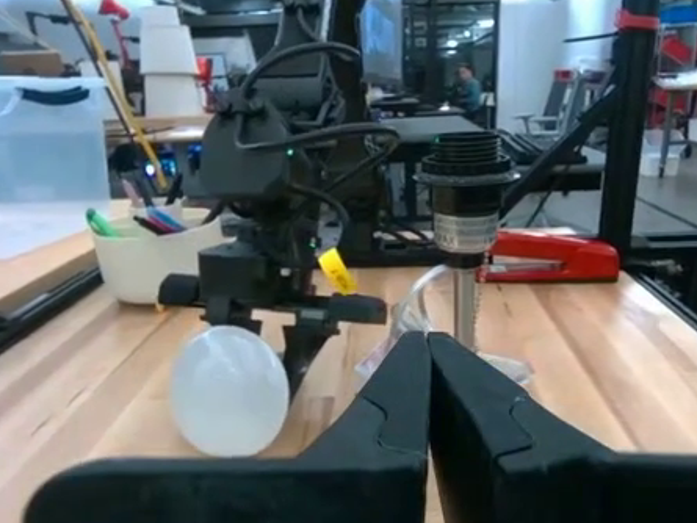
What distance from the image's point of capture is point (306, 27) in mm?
476

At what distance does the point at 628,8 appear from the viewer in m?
0.583

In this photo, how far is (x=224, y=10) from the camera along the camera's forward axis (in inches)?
229.71

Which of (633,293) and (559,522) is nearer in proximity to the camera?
(559,522)

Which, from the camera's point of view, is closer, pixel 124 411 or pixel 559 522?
pixel 559 522

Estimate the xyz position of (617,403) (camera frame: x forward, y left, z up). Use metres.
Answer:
(0.405, -0.226, -0.119)

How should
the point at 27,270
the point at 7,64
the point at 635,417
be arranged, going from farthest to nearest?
the point at 7,64, the point at 27,270, the point at 635,417

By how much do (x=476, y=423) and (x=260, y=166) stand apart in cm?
32.1

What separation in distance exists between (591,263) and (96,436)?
22.66 inches

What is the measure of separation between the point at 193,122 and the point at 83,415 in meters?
2.066

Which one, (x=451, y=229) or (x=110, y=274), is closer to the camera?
(x=451, y=229)

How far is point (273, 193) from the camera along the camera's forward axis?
366mm

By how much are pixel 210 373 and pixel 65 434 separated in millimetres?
162

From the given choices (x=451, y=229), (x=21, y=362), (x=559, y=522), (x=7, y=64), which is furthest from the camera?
(x=7, y=64)

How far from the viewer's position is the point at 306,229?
414mm

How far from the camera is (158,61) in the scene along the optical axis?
90.78 inches

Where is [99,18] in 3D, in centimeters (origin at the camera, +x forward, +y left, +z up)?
(286.1, 135.1, 132.7)

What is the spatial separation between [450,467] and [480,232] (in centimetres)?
20.1

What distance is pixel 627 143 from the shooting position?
63.2 cm

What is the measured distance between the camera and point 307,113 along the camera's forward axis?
1.469 ft

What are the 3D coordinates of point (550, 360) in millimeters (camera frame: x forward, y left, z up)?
(473, -195, -96)

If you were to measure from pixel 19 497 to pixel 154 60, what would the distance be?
2305 millimetres

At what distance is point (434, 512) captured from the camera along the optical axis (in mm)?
291
